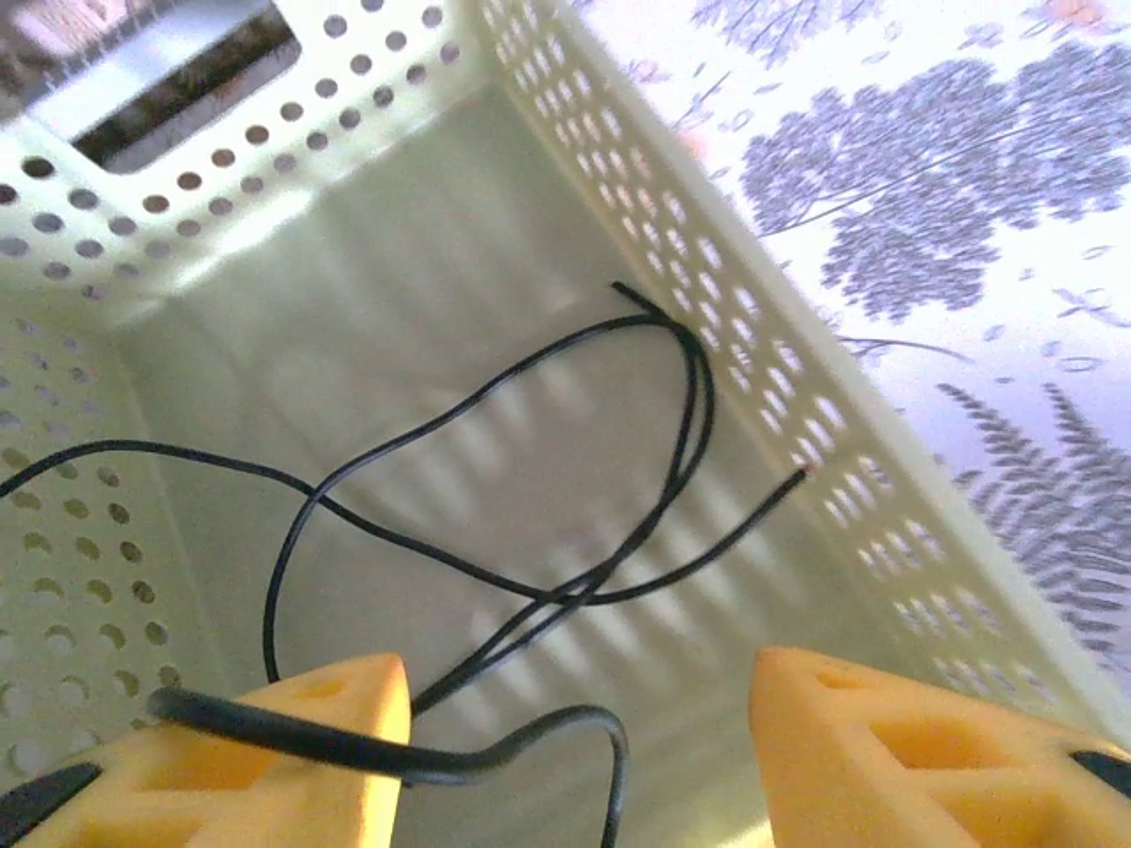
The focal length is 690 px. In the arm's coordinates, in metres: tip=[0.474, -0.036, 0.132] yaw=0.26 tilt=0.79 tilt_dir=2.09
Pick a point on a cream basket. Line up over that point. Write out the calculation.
Cream basket: pixel (707, 302)
Where the gripper would land: (673, 668)
Gap right in the image ≈ 0.020 m
Gap up in the image ≈ 0.090 m
Image right, in the arm's axes = (cos(yaw), sin(yaw)) = (cos(0.26), sin(0.26)) = (0.966, 0.257)
Image up, in the arm's axes = (-sin(yaw), cos(yaw)) = (-0.257, 0.966)
Move = gap right · image right + gap up · image up = 0.020 · (0.966, 0.257) + 0.090 · (-0.257, 0.966) = (-0.004, 0.092) m
Target = tip + move = (0.474, -0.036) + (-0.004, 0.092) = (0.470, 0.056) m
Length of the move = √((-0.004)² + 0.092²) = 0.092 m
Lined up before moving (within 0.02 m)? 0.092 ≥ 0.02, so no
